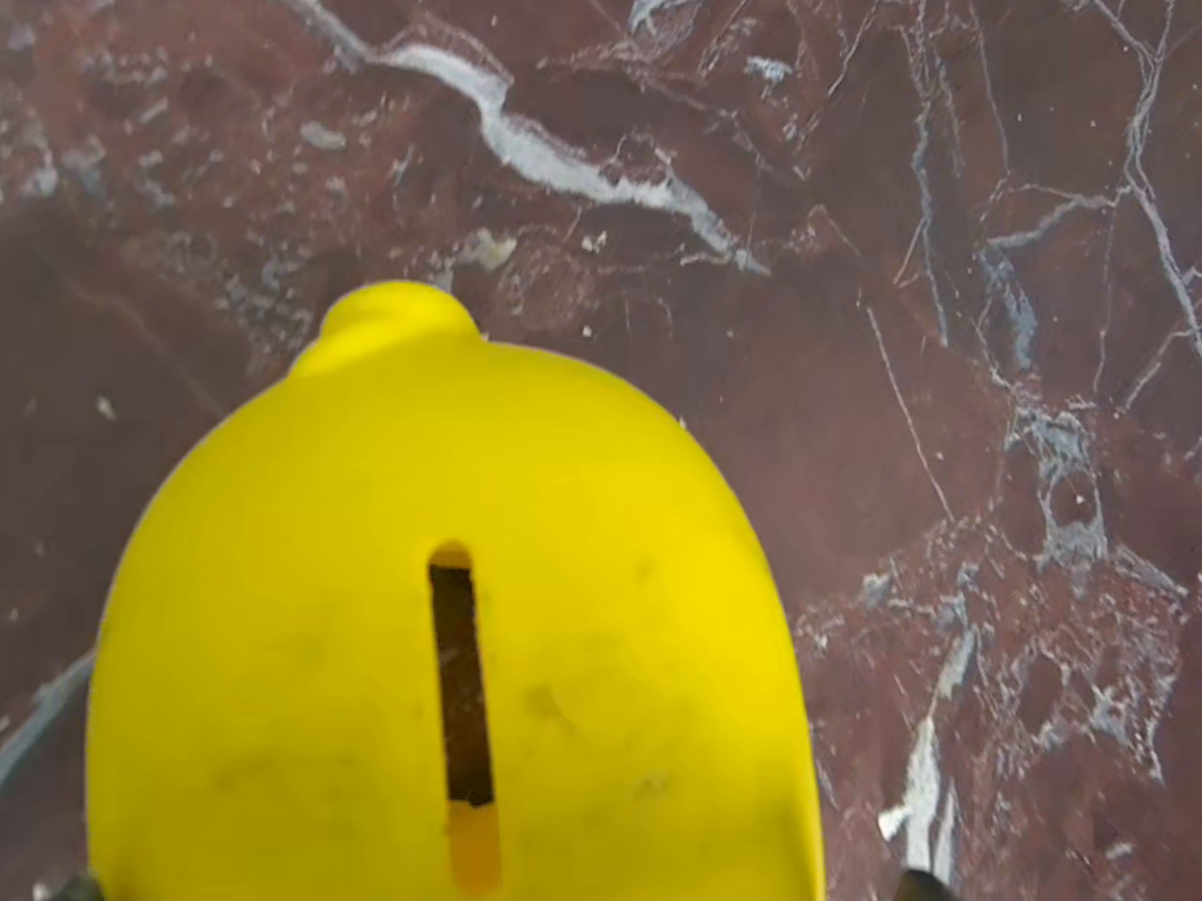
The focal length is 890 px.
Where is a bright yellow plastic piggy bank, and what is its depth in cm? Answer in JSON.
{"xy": [459, 858], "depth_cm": 8.6}
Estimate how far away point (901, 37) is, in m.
0.281
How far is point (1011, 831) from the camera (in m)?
0.240
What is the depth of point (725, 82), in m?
0.253
